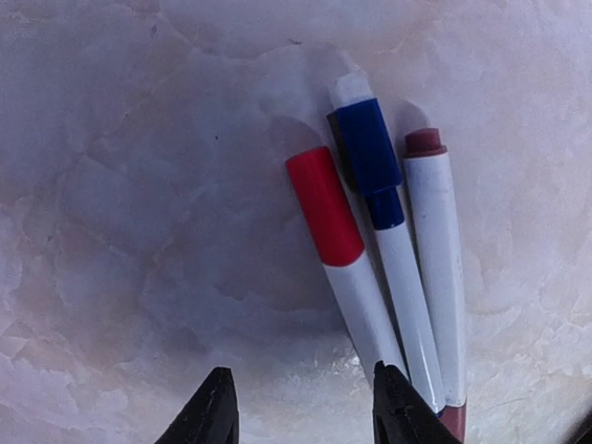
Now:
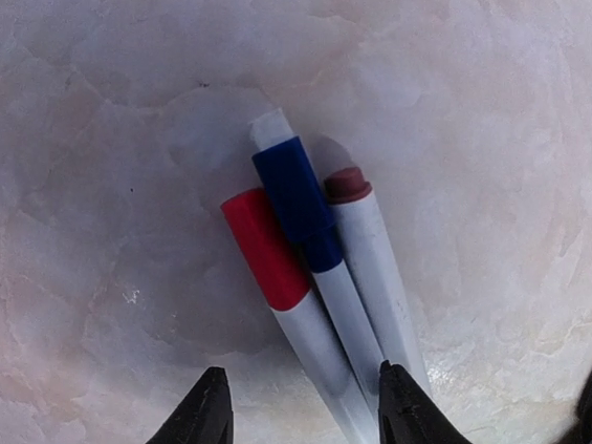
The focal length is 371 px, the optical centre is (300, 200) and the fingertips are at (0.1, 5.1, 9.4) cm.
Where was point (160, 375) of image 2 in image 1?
[224, 335]
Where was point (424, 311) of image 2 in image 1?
[481, 271]
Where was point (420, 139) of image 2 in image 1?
[483, 110]
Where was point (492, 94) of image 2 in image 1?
[541, 78]
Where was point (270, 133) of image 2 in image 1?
[352, 92]
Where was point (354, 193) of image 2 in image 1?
[433, 149]
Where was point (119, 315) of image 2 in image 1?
[188, 268]
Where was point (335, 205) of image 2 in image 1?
[413, 158]
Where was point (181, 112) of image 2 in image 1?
[273, 66]
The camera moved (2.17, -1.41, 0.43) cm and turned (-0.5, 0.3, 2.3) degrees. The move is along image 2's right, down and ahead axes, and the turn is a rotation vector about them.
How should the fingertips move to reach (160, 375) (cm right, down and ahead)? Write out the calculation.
Same point in image 1: (224, 335)
Lens distortion: too large to triangulate
Estimated depth ≈ 10.2 cm
Right of the camera ≈ -4.4 cm
Down from the camera ≈ 5.5 cm
Offset = (right, down, depth) − fingertips = (-4.4, 5.5, 10.2) − (0.1, 5.1, 9.4) = (-4.5, 0.4, 0.8) cm
Between the fingers? maybe
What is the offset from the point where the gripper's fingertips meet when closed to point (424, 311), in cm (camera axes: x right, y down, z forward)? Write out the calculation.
Same point in image 1: (481, 271)
Lens distortion: too large to triangulate
Estimated depth ≈ 10.8 cm
Right of the camera ≈ 3.9 cm
Down from the camera ≈ 3.5 cm
Offset = (right, down, depth) − fingertips = (3.9, 3.5, 10.8) − (0.1, 5.1, 9.4) = (3.8, -1.6, 1.4) cm
Between the fingers? no
